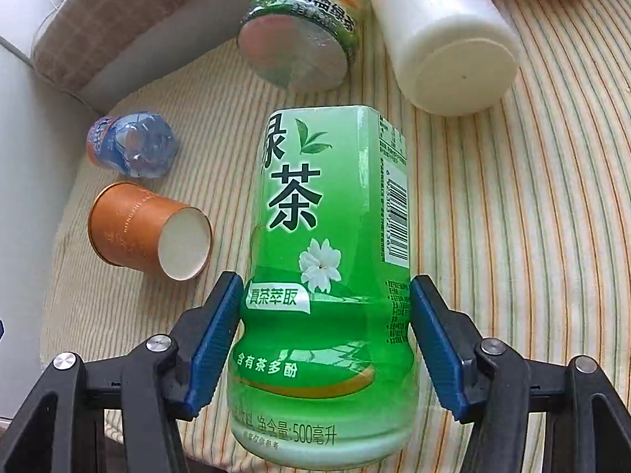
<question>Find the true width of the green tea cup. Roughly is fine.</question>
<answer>5 centimetres</answer>
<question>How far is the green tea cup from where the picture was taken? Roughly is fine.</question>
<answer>9 centimetres</answer>
